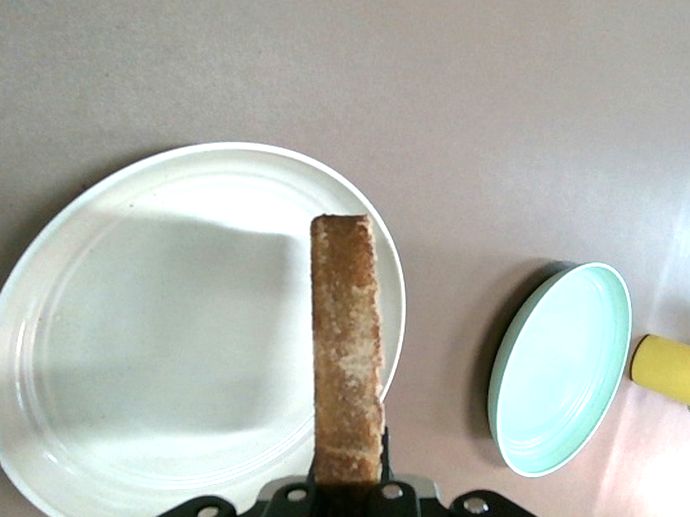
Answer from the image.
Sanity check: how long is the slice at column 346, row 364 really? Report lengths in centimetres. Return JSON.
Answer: {"result_cm": 6.7}
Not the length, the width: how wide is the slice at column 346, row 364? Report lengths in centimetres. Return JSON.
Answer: {"result_cm": 1.7}
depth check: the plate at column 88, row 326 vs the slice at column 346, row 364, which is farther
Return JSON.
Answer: {"result": "plate"}
